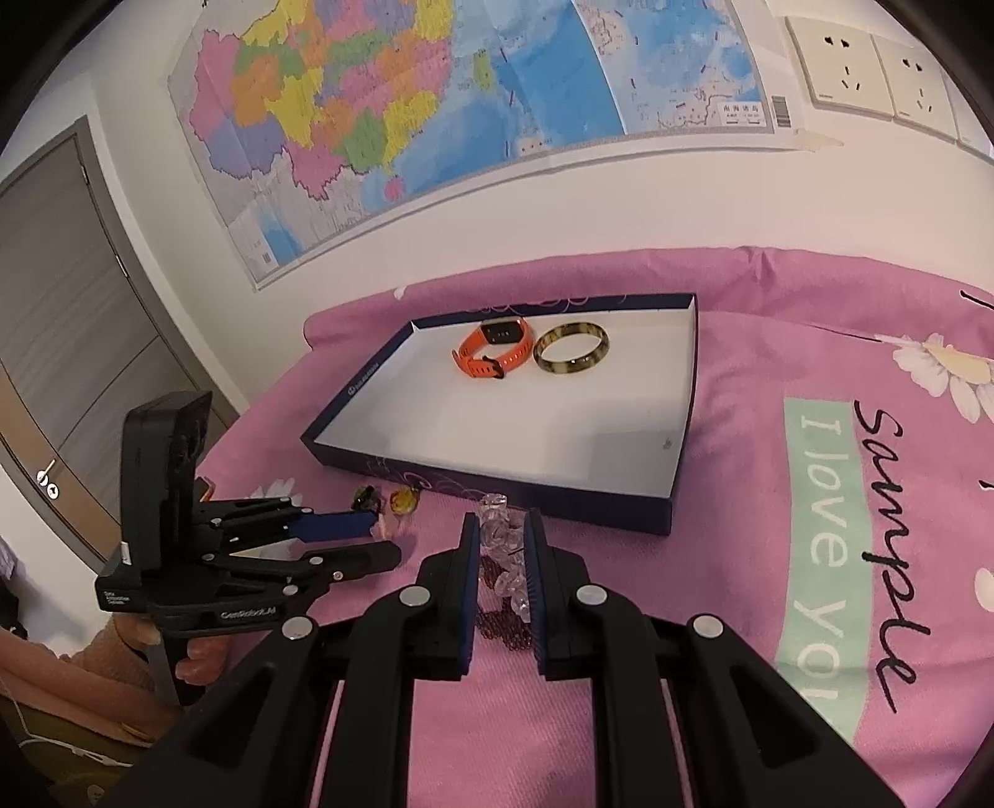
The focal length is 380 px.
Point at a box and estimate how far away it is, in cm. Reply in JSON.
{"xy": [588, 444], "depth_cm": 22.6}
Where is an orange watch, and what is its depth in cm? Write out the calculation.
Pixel: (502, 332)
Endpoints: (464, 372), (527, 324)
Size in the image = √((527 - 464)² + (372 - 324)²) = 79 px
Actual size ≈ 6.9 cm
Depth = focal length × actual size / size in the image = 380 × 6.9 / 79 = 33.2 cm
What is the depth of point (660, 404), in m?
0.227
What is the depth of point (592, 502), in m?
0.171
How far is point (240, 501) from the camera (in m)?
0.214
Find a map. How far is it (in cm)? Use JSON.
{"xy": [281, 153], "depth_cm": 39.0}
